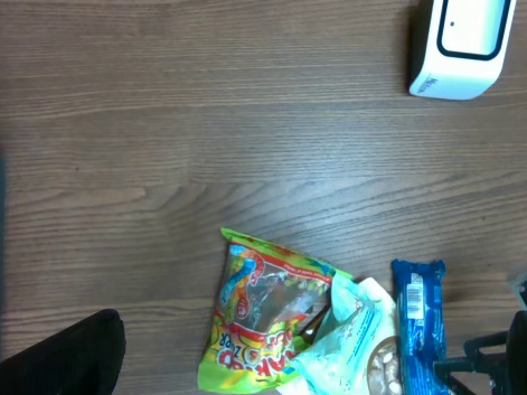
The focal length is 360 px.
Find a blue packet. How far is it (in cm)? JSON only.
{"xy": [416, 275], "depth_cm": 39.8}
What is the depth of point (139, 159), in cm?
40.0
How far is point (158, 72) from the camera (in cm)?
40.9
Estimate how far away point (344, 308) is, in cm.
36.0
